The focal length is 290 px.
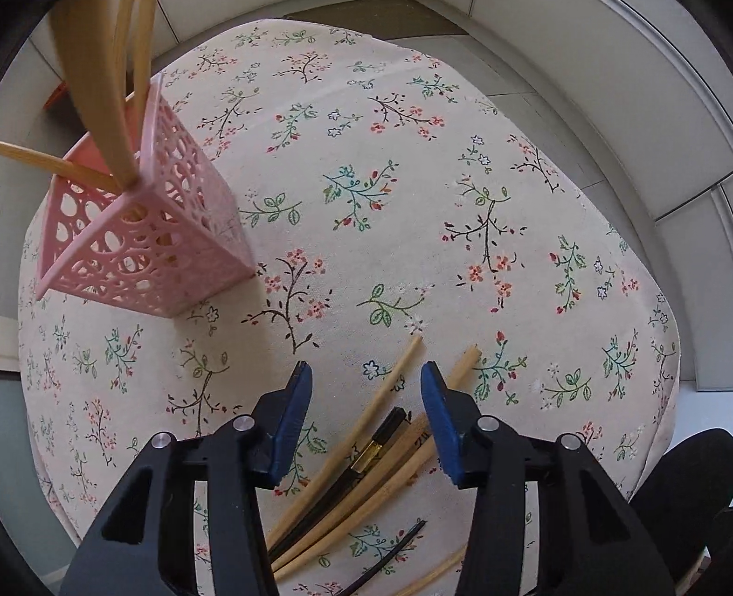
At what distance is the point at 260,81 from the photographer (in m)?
0.191

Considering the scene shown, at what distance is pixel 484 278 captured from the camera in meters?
0.156

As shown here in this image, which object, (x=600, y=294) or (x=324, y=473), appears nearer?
(x=324, y=473)

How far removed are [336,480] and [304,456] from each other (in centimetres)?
2.2

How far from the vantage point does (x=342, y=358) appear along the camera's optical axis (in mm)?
148

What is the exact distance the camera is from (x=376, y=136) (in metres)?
0.175

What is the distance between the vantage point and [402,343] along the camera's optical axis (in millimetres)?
150

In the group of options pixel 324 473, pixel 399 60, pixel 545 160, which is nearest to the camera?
pixel 324 473

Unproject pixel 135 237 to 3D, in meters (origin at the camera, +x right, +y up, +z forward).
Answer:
(-0.079, 0.021, 0.074)

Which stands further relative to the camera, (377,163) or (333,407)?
(377,163)

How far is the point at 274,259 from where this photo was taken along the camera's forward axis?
0.159 m

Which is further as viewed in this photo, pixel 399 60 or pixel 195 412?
pixel 399 60

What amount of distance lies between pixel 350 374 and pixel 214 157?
7.16 inches

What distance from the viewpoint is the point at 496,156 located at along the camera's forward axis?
6.80 inches

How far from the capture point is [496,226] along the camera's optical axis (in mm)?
162

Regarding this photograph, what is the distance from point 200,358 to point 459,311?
153mm

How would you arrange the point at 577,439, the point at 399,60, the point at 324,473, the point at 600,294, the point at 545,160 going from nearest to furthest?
the point at 577,439 < the point at 324,473 < the point at 600,294 < the point at 545,160 < the point at 399,60

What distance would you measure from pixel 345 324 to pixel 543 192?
165mm

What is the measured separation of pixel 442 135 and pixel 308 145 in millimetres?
94

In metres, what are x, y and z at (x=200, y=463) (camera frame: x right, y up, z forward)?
(-0.048, -0.048, 0.063)

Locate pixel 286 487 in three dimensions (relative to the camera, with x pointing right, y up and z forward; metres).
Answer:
(-0.046, -0.108, 0.135)

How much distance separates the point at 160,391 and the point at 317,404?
0.108 m

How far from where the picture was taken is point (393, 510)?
0.431 ft
